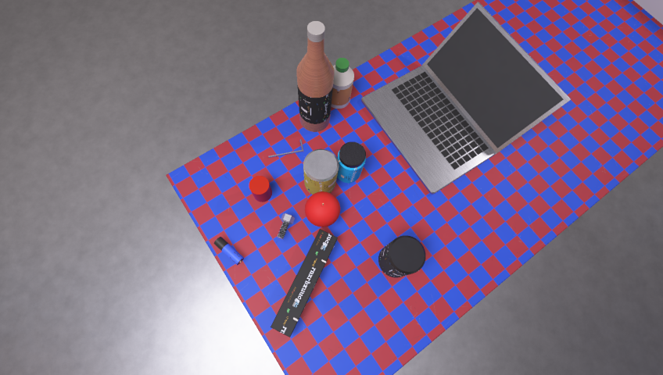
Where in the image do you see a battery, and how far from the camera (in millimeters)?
(228, 251), 724 millimeters

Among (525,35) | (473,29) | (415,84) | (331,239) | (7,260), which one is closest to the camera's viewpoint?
(331,239)

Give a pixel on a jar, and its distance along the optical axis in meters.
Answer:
[350,162], 0.711 meters

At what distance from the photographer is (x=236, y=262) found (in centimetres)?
72.0

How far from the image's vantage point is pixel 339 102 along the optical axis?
84.8 centimetres

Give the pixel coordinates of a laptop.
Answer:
[464, 101]

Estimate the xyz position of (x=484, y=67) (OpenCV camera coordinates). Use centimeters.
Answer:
(36.7, -28.8, 81.6)

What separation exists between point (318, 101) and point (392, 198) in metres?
0.281

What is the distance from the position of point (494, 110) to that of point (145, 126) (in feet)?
5.193

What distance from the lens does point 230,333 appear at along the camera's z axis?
1.411 metres

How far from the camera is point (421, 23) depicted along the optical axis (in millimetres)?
1996

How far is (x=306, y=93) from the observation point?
27.52 inches

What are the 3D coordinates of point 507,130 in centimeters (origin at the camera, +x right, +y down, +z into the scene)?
(42.1, -13.6, 81.5)

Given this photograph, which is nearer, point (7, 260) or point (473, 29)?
point (473, 29)

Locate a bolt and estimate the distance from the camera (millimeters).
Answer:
[285,224], 750 millimeters

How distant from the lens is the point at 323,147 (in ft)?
2.746

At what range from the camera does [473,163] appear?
32.73 inches

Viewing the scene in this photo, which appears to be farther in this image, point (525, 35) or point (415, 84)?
point (525, 35)

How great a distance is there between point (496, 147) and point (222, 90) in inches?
55.84

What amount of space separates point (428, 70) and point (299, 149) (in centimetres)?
41.0

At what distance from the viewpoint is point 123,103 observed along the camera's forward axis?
1.725 m
